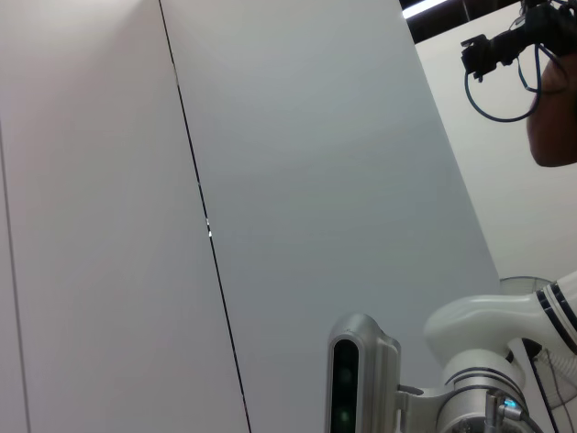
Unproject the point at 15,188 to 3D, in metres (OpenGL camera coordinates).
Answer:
(-0.276, 0.028, -0.567)

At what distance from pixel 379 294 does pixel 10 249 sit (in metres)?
0.501

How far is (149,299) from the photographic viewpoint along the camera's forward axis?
2.363 feet

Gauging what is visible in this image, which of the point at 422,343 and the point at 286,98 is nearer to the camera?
the point at 422,343

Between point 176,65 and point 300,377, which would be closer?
point 300,377

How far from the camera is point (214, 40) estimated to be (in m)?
1.023

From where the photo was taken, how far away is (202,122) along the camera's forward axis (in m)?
1.002

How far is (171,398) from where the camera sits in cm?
69.6

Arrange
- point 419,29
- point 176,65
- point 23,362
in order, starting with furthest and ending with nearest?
point 419,29 → point 176,65 → point 23,362

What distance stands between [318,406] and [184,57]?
0.660 metres

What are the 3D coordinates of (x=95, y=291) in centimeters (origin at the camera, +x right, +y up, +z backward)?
(-21.6, -8.4, -63.0)

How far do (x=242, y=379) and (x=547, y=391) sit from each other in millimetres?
2116

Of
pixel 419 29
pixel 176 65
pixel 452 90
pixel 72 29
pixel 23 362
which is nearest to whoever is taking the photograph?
pixel 23 362

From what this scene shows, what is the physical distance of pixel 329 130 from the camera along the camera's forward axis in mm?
901

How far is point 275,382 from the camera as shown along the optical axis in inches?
33.79

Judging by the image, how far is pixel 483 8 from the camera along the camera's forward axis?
4678mm

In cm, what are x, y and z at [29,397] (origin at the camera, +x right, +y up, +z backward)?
(-22.9, -16.1, -49.7)

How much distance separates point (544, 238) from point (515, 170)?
1.118 feet

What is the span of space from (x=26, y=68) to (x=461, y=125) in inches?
94.44

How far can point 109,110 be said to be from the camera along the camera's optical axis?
79.0 centimetres

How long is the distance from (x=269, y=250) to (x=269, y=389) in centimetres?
21.5

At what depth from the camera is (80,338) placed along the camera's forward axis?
0.582m
